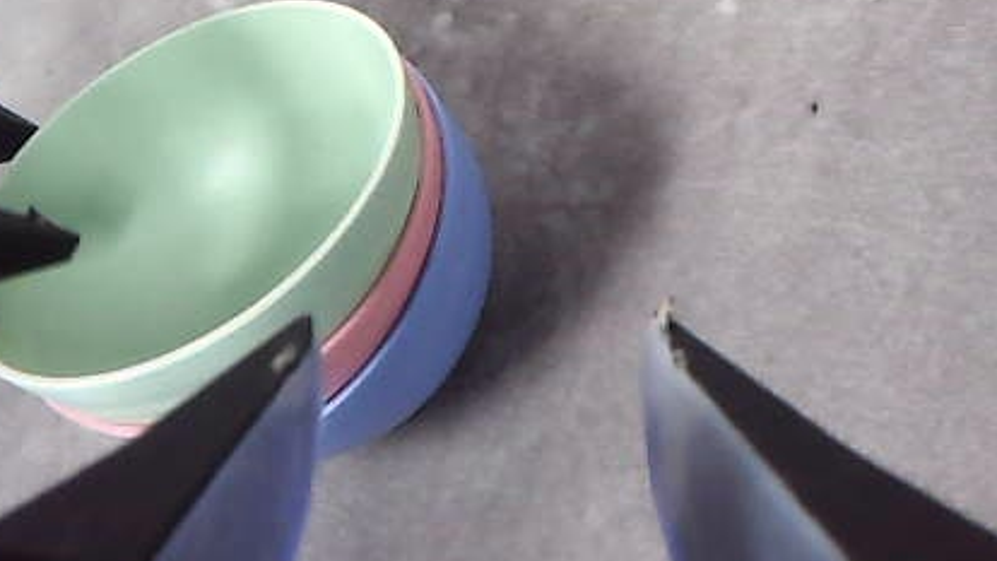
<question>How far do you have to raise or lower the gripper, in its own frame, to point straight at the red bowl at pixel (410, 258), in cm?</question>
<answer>6.7 cm down</answer>
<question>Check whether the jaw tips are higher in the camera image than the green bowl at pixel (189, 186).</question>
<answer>No</answer>
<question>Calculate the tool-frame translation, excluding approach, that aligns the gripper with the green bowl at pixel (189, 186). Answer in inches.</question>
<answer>4.2 in to the left / 3.4 in down</answer>
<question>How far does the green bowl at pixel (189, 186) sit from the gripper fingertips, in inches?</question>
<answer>About 11.0 in</answer>
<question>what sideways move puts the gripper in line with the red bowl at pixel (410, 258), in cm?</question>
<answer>2.0 cm to the left</answer>
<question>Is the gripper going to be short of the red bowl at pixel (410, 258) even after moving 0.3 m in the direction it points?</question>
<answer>No</answer>
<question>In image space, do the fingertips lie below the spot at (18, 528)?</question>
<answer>No</answer>
